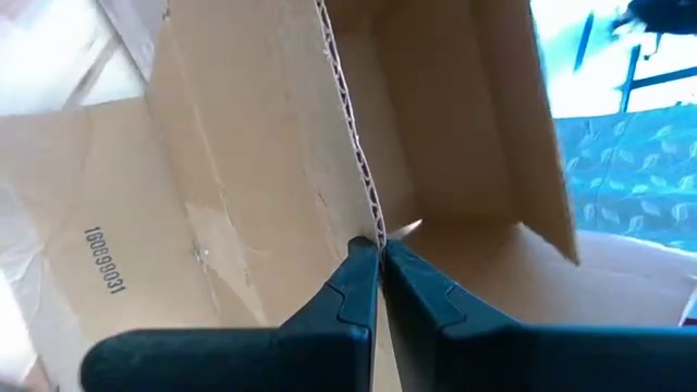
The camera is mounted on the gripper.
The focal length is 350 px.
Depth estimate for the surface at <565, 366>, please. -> About 3.5 centimetres
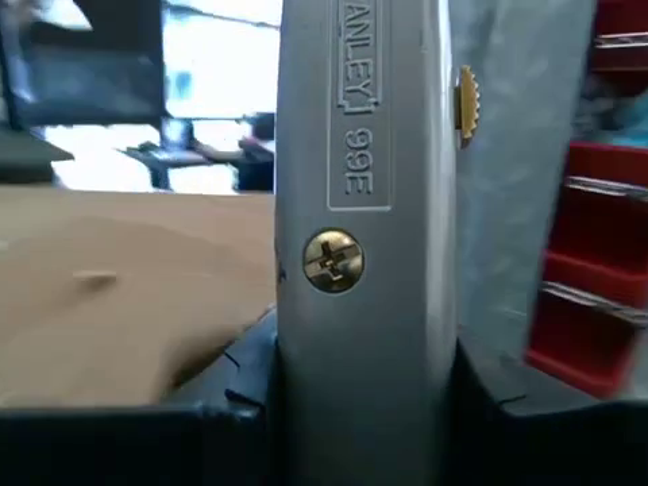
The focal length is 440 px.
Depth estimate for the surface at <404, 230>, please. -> About 7.3 centimetres
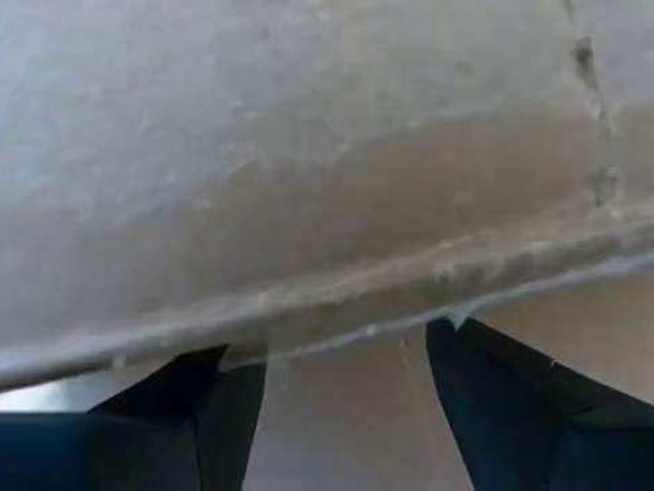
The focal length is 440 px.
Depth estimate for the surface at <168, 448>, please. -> About 4.8 centimetres
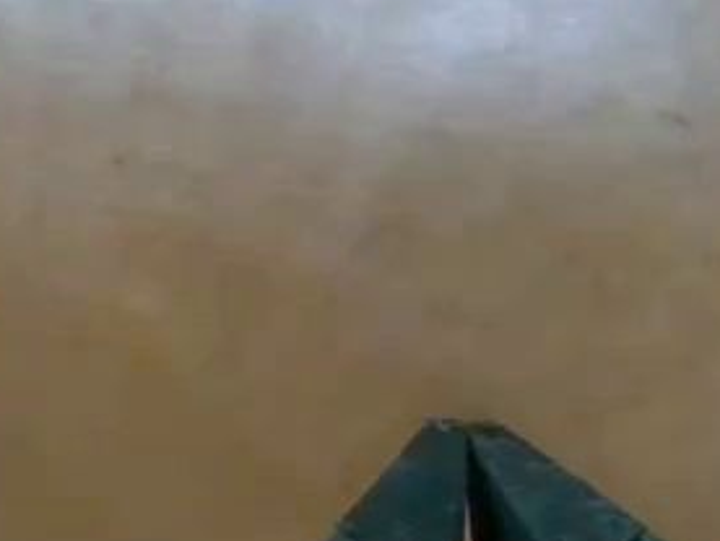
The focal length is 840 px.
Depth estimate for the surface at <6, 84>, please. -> About 9.9 centimetres
